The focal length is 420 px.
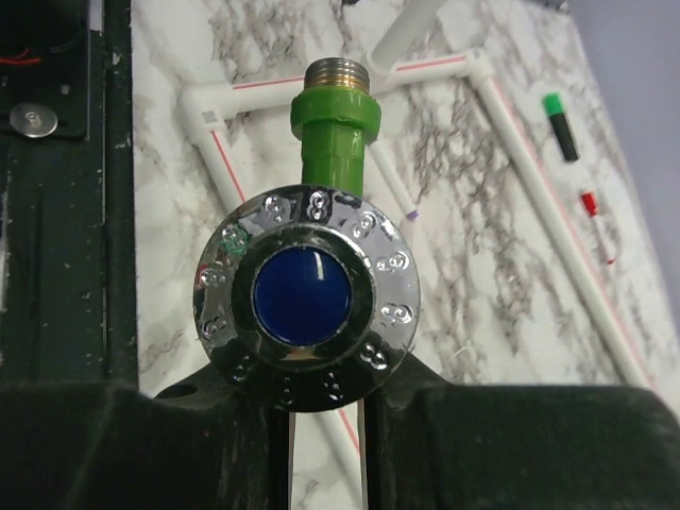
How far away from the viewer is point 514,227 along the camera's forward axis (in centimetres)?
51.9

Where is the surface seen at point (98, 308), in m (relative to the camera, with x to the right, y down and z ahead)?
(-0.182, 0.038, 0.307)

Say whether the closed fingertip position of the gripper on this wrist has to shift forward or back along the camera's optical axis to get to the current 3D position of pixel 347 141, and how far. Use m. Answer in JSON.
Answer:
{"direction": "back", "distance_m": 0.033}

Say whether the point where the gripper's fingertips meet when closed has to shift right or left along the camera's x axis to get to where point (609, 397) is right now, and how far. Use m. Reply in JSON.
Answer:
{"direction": "right", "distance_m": 0.026}

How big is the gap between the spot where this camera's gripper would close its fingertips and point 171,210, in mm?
250

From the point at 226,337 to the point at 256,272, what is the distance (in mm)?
14

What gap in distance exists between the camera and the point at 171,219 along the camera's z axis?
1.139 feet

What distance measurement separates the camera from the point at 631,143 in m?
0.673

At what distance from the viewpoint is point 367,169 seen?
17.58 inches

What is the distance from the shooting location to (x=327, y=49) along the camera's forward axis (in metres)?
0.470

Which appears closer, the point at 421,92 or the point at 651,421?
the point at 651,421

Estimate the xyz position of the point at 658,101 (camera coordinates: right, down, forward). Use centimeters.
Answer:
(49.0, -24.4, 64.0)

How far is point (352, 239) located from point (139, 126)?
35.5 centimetres

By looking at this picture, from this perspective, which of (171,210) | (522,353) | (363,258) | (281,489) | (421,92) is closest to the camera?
(363,258)

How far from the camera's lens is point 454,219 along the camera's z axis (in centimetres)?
48.0

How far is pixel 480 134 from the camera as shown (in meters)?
0.540

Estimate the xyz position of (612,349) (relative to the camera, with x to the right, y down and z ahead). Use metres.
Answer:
(0.344, 0.116, 0.526)

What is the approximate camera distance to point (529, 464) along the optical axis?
0.095 ft

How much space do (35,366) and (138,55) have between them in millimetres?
274

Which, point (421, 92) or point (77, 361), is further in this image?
point (421, 92)

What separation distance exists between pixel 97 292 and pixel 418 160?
34.9 cm

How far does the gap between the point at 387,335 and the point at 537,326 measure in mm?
479

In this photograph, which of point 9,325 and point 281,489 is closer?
point 281,489

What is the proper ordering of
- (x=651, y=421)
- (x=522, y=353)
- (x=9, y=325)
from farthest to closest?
1. (x=522, y=353)
2. (x=9, y=325)
3. (x=651, y=421)

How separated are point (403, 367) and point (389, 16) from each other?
55.4 centimetres

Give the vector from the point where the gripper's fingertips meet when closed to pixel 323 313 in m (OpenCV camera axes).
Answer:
(0.003, -0.010, -0.081)

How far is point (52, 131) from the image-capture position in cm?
32.0
